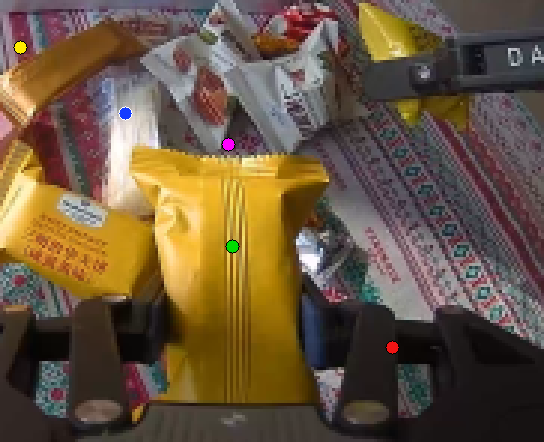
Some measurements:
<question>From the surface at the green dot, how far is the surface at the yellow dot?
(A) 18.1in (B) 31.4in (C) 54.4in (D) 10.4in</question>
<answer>D</answer>
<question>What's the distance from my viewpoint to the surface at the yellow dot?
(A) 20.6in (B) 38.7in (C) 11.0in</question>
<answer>C</answer>
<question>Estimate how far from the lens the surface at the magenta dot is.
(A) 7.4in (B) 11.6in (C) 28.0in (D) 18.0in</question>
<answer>B</answer>
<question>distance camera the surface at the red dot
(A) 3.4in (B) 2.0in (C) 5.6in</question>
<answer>A</answer>
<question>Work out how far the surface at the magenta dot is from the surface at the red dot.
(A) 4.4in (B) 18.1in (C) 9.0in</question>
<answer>C</answer>
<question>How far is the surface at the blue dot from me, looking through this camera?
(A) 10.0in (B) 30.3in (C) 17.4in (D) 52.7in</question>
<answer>A</answer>
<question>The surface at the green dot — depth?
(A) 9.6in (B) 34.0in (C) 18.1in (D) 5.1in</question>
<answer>D</answer>
